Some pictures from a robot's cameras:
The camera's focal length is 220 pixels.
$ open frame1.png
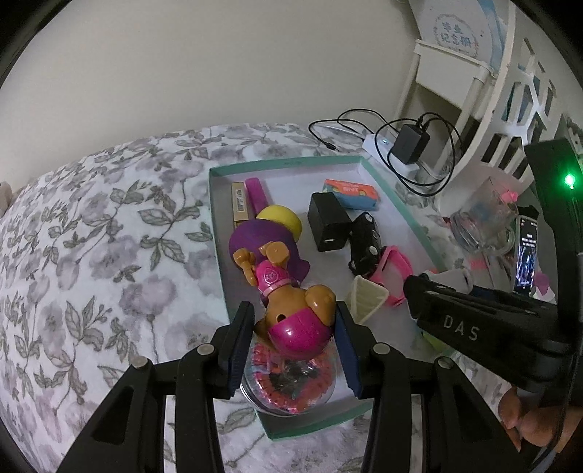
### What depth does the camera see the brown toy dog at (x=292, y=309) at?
0.102 metres

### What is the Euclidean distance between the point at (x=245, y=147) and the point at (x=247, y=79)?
0.188 metres

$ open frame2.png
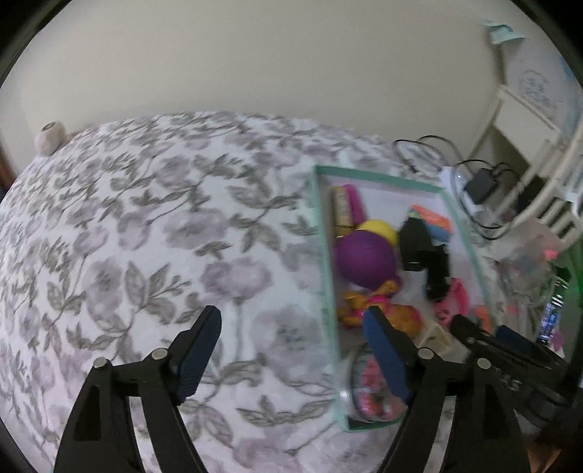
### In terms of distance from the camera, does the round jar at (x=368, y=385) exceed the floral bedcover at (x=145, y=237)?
No

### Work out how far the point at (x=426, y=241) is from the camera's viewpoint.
0.212 metres

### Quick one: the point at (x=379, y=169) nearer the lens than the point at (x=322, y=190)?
No

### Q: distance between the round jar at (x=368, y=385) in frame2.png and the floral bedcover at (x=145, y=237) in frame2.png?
0.262 metres

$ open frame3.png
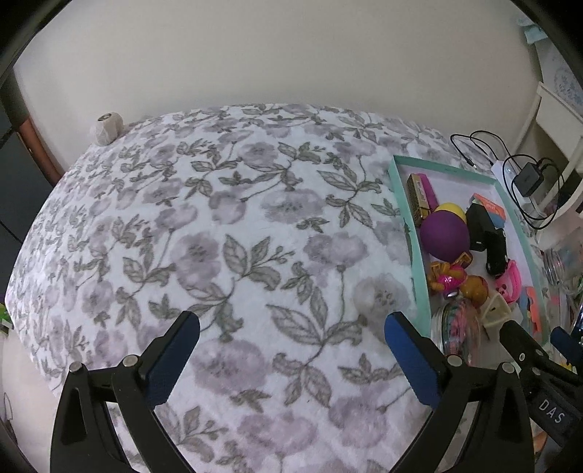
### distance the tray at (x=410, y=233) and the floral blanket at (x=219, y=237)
0.218 metres

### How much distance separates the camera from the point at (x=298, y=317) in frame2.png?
0.197 metres

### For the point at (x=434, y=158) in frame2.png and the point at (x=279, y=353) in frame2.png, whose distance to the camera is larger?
The point at (x=434, y=158) in frame2.png

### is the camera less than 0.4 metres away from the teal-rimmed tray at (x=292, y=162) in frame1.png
Yes

